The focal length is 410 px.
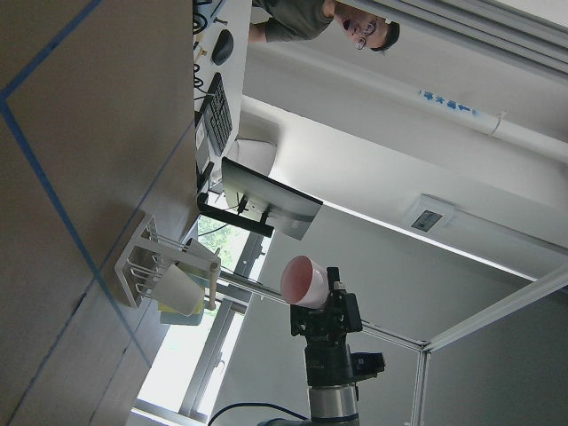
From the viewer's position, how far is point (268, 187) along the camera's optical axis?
119.8 centimetres

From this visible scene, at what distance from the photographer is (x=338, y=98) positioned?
2599 mm

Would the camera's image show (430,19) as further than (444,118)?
No

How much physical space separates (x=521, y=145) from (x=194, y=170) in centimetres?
236.2

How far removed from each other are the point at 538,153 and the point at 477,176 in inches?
18.47

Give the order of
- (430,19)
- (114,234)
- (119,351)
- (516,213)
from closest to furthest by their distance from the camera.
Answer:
1. (430,19)
2. (114,234)
3. (119,351)
4. (516,213)

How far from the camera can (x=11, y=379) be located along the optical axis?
0.479 metres

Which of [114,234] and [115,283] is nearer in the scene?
[114,234]

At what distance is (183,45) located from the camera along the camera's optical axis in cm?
67.0

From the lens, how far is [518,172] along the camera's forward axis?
2.477m

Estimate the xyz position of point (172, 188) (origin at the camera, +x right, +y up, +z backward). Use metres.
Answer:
(-0.223, 0.053, -0.824)

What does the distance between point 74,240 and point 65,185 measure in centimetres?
8.8

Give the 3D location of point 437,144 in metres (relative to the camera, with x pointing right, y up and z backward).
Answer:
(0.930, 0.434, -2.516)

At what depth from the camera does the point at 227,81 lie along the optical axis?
1.327 m

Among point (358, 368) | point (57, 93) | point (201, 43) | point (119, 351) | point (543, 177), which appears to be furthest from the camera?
point (543, 177)

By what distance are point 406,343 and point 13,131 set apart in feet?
4.737

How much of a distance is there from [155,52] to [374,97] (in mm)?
2233

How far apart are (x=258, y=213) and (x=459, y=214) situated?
1.809 meters

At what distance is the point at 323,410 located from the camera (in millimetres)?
679

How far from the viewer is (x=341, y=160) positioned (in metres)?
2.704

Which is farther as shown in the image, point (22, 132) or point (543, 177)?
point (543, 177)

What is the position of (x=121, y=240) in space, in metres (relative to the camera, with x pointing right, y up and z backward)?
(-0.262, -0.041, -0.661)

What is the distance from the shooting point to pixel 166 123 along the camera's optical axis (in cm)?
70.1
